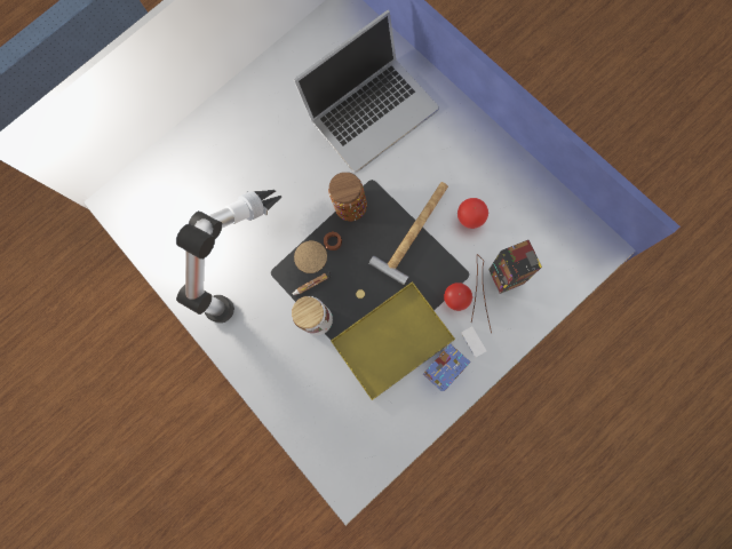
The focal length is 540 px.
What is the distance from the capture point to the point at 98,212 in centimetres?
157.0

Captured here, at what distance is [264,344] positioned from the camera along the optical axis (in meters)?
1.449

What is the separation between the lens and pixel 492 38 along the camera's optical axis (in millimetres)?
2475

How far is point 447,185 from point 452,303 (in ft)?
1.090

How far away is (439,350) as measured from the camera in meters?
1.383

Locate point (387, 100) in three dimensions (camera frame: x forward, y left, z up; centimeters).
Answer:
(155.7, -6.1, 50.1)

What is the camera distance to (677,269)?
7.190ft

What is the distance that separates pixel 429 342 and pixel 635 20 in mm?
1973

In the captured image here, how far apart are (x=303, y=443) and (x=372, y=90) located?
3.263 ft

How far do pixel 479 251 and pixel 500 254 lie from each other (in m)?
0.193

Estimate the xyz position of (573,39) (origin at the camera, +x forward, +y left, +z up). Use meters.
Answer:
(2.442, -0.934, 1.058)

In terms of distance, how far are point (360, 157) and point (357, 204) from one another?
205 mm

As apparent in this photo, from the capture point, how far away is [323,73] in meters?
1.431

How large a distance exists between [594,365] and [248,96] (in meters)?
1.619

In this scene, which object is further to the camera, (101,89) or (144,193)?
(144,193)

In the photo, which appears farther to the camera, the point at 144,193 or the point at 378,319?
the point at 144,193

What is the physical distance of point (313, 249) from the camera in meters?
1.487

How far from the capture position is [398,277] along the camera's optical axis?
56.29 inches

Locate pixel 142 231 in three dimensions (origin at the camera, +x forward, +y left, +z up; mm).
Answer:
(1546, 637, 122)

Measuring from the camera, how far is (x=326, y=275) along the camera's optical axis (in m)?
1.457
